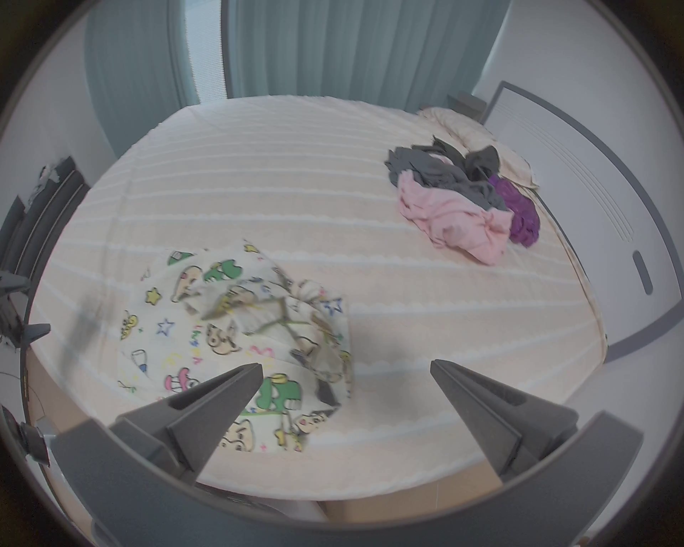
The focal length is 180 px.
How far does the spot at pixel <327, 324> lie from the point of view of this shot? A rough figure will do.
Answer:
Somewhere near 21 centimetres.
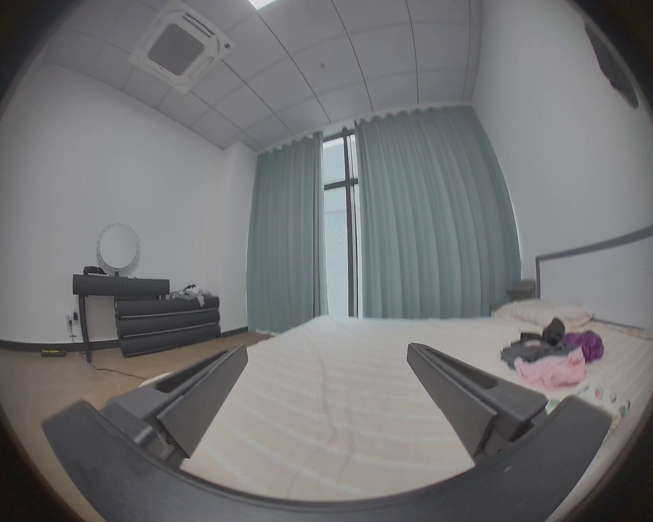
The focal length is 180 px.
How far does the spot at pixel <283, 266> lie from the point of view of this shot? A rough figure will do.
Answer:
Somewhere near 221 centimetres.
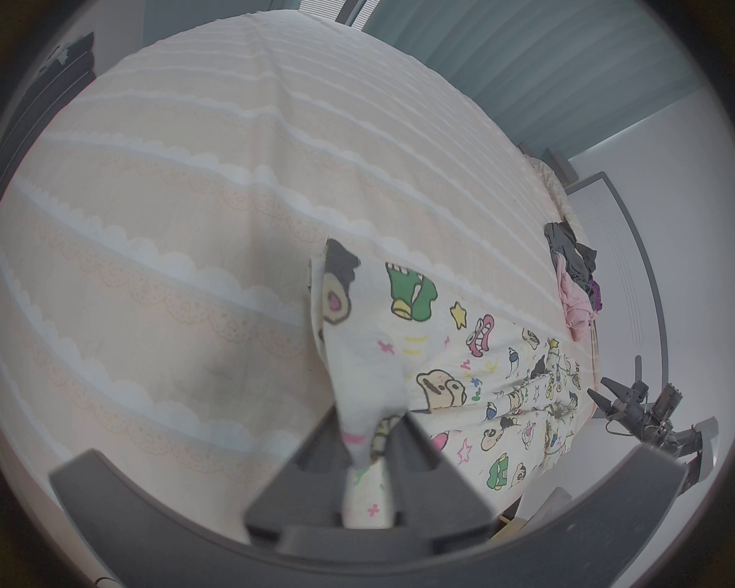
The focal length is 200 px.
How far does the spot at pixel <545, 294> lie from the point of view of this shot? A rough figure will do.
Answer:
Somewhere near 33 centimetres.
